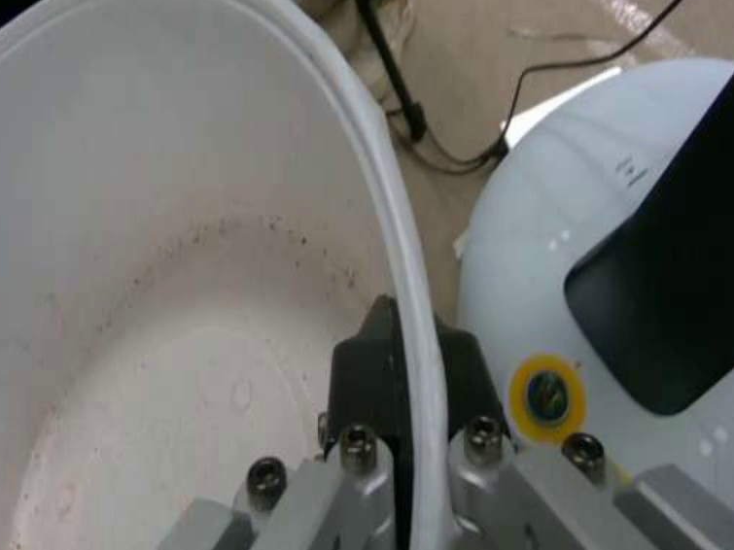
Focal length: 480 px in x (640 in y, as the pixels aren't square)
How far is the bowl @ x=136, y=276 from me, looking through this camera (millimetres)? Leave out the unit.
245
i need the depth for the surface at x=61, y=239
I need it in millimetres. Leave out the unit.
233
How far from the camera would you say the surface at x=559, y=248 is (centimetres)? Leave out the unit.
62.5
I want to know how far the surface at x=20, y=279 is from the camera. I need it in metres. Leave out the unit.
0.228
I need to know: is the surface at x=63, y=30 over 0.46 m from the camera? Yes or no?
No.
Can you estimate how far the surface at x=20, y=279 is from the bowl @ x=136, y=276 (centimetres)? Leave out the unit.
5.3
